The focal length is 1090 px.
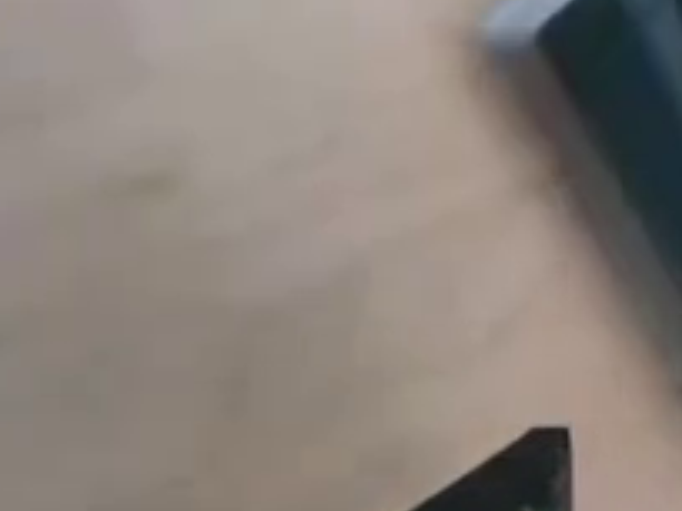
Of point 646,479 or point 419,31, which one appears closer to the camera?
point 419,31

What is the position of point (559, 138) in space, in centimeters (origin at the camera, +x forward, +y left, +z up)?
(12.9, -2.6, 1.4)

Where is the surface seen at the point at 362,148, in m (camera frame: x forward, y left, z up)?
(0.116, -0.003, 0.011)

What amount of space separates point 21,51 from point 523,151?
5.4 cm

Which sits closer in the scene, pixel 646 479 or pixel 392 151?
pixel 392 151

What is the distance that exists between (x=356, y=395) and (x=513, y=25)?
45 millimetres

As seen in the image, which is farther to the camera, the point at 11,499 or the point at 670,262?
the point at 670,262

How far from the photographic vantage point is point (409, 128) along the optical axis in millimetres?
119

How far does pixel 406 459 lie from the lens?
0.398 ft

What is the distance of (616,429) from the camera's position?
137 mm

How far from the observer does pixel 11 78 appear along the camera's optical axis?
0.329ft

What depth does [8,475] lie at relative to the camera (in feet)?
0.336

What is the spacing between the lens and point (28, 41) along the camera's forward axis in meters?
0.101

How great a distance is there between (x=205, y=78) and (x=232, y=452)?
0.036m

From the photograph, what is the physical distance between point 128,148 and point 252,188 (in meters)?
0.012

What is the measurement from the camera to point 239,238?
0.363 feet

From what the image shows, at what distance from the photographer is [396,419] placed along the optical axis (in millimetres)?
121

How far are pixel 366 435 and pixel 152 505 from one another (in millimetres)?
23

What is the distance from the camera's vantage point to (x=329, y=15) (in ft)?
0.372

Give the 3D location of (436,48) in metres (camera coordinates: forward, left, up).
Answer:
(0.120, -0.011, 0.023)

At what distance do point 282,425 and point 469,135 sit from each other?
0.038 meters
